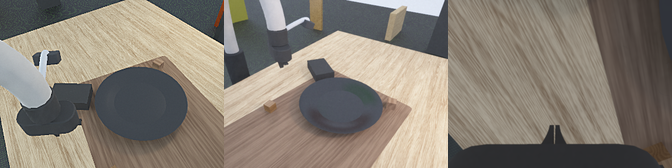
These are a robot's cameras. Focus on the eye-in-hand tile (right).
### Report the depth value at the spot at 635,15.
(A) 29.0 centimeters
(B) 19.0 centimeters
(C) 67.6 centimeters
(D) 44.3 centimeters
(B)

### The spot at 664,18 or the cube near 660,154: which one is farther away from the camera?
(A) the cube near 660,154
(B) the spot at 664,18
(A)

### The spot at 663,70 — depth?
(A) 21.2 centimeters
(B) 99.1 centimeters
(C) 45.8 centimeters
(A)

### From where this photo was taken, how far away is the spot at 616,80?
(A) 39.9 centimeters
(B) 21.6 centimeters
(B)

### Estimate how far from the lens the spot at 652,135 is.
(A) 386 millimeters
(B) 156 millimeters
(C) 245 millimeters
(C)

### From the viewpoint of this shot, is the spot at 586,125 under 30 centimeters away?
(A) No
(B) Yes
(B)

